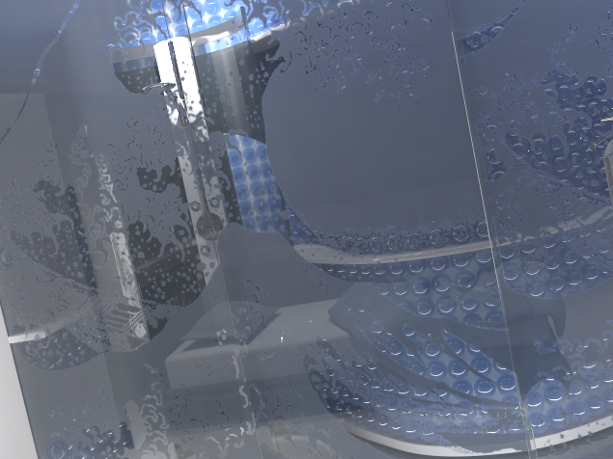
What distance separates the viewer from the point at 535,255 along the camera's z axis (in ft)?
10.7

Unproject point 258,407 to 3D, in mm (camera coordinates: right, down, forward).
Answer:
(-201, 740, 3545)

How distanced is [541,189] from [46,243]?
2.03 m

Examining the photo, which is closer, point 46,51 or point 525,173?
point 525,173

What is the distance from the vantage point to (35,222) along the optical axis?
11.8 ft

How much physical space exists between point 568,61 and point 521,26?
0.21m

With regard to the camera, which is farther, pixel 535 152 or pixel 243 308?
pixel 243 308

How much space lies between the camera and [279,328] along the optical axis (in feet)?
11.4

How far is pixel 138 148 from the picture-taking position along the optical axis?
11.4 feet

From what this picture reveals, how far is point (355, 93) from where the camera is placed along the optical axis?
10.8 ft

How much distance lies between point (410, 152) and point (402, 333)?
710mm

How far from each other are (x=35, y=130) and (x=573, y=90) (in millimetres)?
2141

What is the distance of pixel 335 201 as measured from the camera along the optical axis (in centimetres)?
337

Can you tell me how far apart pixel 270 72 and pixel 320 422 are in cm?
143

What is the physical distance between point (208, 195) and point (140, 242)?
371 mm

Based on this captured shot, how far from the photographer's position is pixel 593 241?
127 inches

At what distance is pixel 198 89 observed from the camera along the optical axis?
3390 millimetres

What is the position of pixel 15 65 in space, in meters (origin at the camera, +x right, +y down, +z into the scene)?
(-1.22, -0.69, 3.52)

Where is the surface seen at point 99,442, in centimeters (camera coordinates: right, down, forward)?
(-91, 94, 371)

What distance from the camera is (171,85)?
3.43 m
